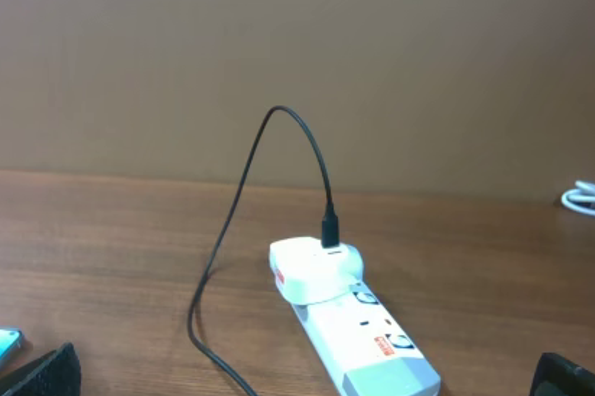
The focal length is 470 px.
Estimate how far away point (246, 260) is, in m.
0.473
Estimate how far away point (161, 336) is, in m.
0.370
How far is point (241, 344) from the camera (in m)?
0.365
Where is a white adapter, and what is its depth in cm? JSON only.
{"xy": [379, 369], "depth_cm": 31.3}
